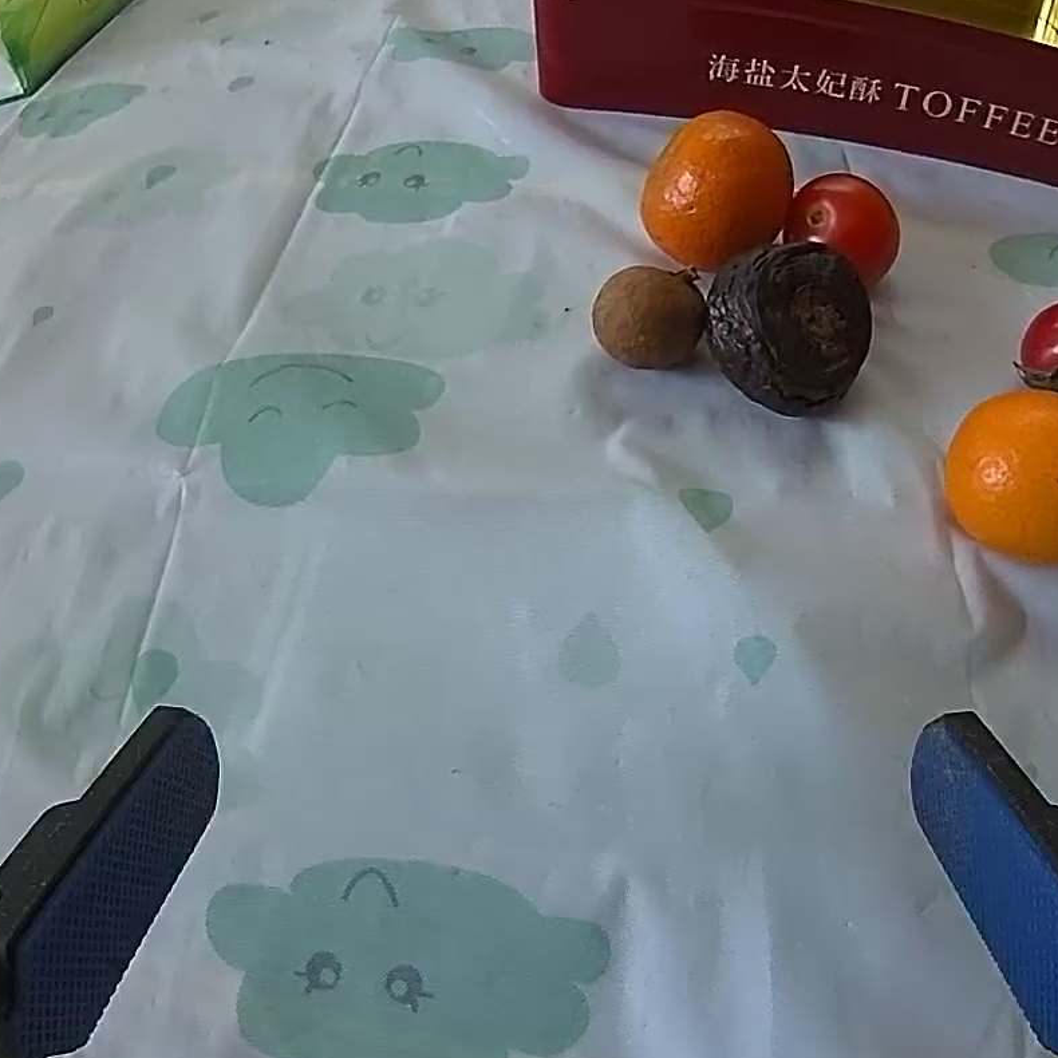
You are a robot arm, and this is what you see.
From the camera, how far is the red fruit at 844,210, in centimetres? Tell me briefly. -> Estimated at 18.8 cm.
the depth at the dark wrinkled fruit at 785,307, in centimetres? Tell me briefly. -> About 16.9 cm.
Find the distance between the small round brown fruit at 651,314 and the camera. (in centimetres) Answer in a sentence. -> The depth is 17.6 cm.
